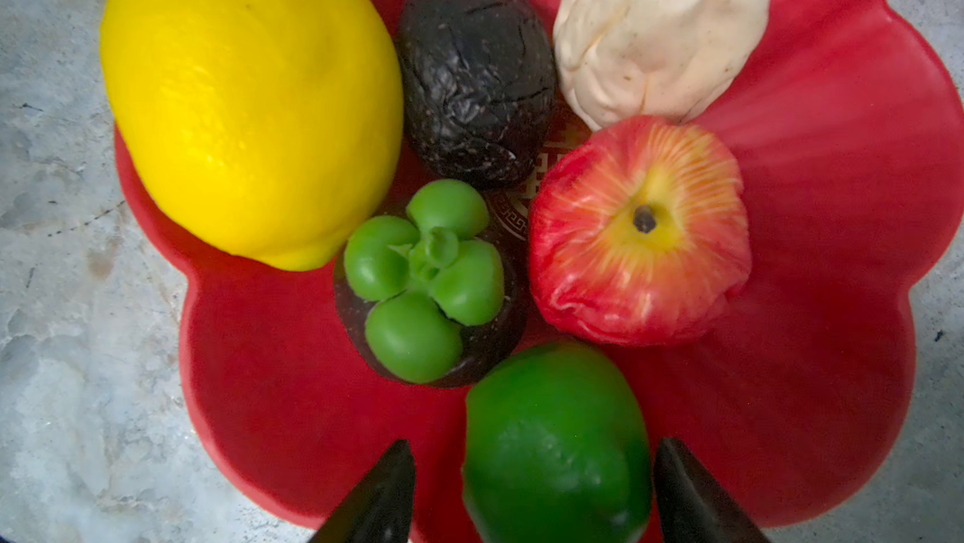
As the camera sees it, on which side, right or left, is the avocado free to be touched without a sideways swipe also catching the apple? Left.
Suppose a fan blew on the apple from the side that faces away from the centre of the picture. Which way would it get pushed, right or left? Left.
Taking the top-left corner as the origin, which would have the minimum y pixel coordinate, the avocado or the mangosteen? The avocado.
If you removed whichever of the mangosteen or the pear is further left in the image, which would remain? The pear.
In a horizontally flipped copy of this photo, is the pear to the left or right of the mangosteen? Left.
